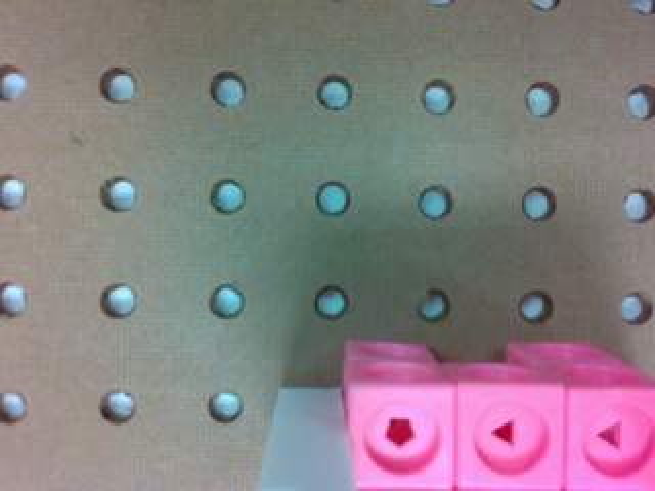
The real-world distance between the surface at (x=541, y=461) and the surface at (x=533, y=338) is approximately 0.04 m.
The distance separating the surface at (x=281, y=70) and the surface at (x=185, y=205) is roughly 0.04 m.
In camera coordinates, the surface at (x=185, y=205) has a depth of 0.15 m.
The surface at (x=533, y=338) lies at roughly 0.16 m from the camera.
From where the picture was taken, the surface at (x=179, y=330) is about 0.15 m away.
The depth of the surface at (x=541, y=461) is 0.12 m.
